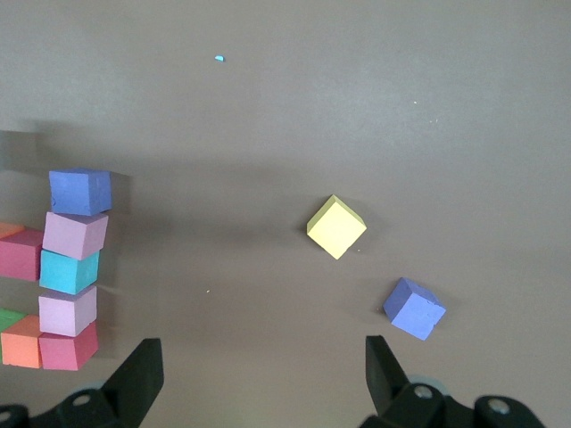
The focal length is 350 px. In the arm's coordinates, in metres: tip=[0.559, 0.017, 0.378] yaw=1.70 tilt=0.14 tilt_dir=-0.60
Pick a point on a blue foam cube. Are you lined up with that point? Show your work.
Blue foam cube: pixel (413, 308)
Spot straight below the gripper: (300, 199)
Error right in the image: about 0.167 m
Error up in the image: about -0.150 m
Image right, in the arm's axes = (cos(yaw), sin(yaw)) = (cos(1.70), sin(1.70)) = (-0.129, 0.992)
Image up, in the arm's axes = (-sin(yaw), cos(yaw)) = (-0.992, -0.129)
Move = error right * image right + error up * image up = 0.167 * (-0.129, 0.992) + (-0.150) * (-0.992, -0.129) = (0.127, 0.185) m
Goal = tip + move = (0.559, 0.017) + (0.127, 0.185) = (0.686, 0.202) m
Distance to move = sqrt(0.127^2 + 0.185^2) = 0.224 m
Lined up (within 0.02 m)? 0.224 >= 0.02, so no
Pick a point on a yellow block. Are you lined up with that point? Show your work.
Yellow block: pixel (335, 226)
Spot straight below the gripper: (300, 199)
Error right in the image: about 0.051 m
Error up in the image: about -0.028 m
Image right, in the arm's axes = (cos(yaw), sin(yaw)) = (cos(1.70), sin(1.70)) = (-0.129, 0.992)
Image up, in the arm's axes = (-sin(yaw), cos(yaw)) = (-0.992, -0.129)
Move = error right * image right + error up * image up = 0.051 * (-0.129, 0.992) + (-0.028) * (-0.992, -0.129) = (0.021, 0.054) m
Goal = tip + move = (0.559, 0.017) + (0.021, 0.054) = (0.580, 0.071) m
Distance to move = sqrt(0.021^2 + 0.054^2) = 0.058 m
Lined up (within 0.02 m)? 0.058 >= 0.02, so no
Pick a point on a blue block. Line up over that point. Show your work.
Blue block: pixel (80, 189)
Spot straight below the gripper: (300, 199)
Error right in the image: about -0.315 m
Error up in the image: about 0.025 m
Image right, in the arm's axes = (cos(yaw), sin(yaw)) = (cos(1.70), sin(1.70)) = (-0.129, 0.992)
Image up, in the arm's axes = (-sin(yaw), cos(yaw)) = (-0.992, -0.129)
Move = error right * image right + error up * image up = -0.315 * (-0.129, 0.992) + 0.025 * (-0.992, -0.129) = (0.016, -0.316) m
Goal = tip + move = (0.559, 0.017) + (0.016, -0.316) = (0.575, -0.299) m
Distance to move = sqrt(0.016^2 + (-0.316)^2) = 0.316 m
Lined up already (within 0.02 m)? 0.316 >= 0.02, so no
